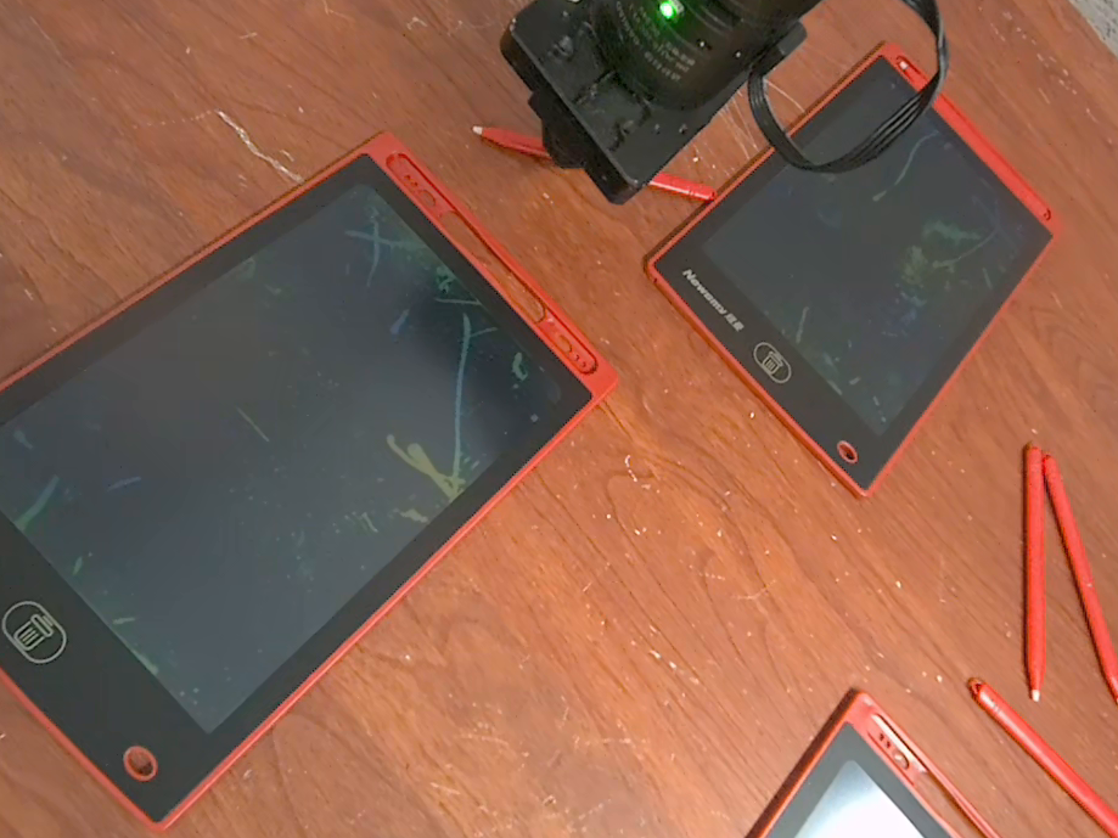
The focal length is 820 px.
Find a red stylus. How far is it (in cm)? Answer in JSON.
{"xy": [1039, 606], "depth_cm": 38.0}
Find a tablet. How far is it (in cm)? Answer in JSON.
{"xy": [170, 515], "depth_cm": 28.5}
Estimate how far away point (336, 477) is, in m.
0.305
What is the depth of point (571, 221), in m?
0.368
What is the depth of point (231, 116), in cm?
33.6
